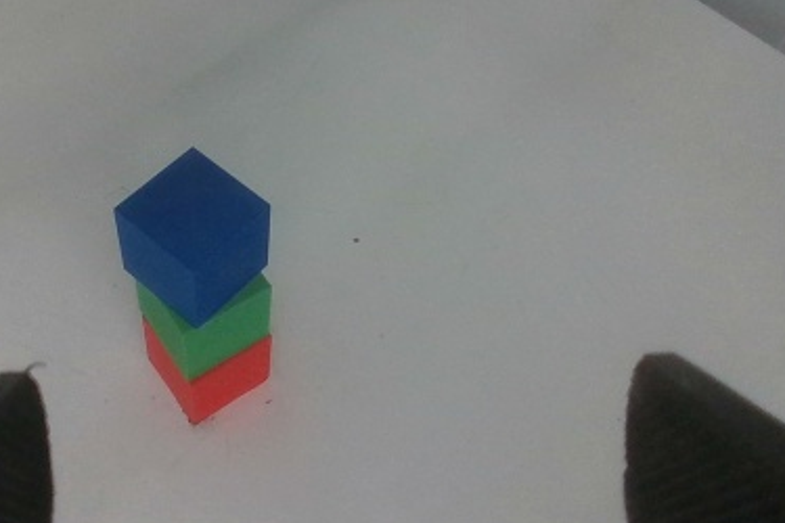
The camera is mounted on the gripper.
1. Estimate the left/right move needed to align the gripper with the blue cube near 193,239. [cm] Answer in a sentence.
Seen from the wrist camera, the blue cube near 193,239 is offset from the fingertips by 5.3 cm to the left.
2. Looking at this photo, what's the depth of the blue cube near 193,239? [cm] Tell me briefly.
The depth of the blue cube near 193,239 is 41.2 cm.
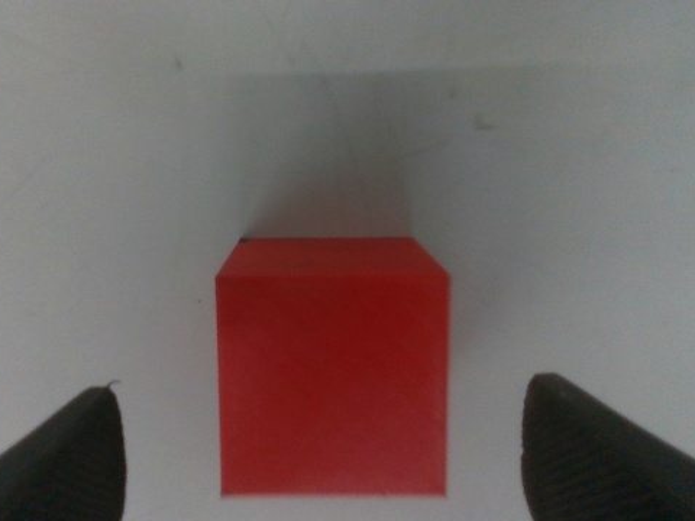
3. Looking at this photo, what's the depth of the red cube near 332,366? [cm] Tell me briefly.
The depth of the red cube near 332,366 is 12.5 cm.
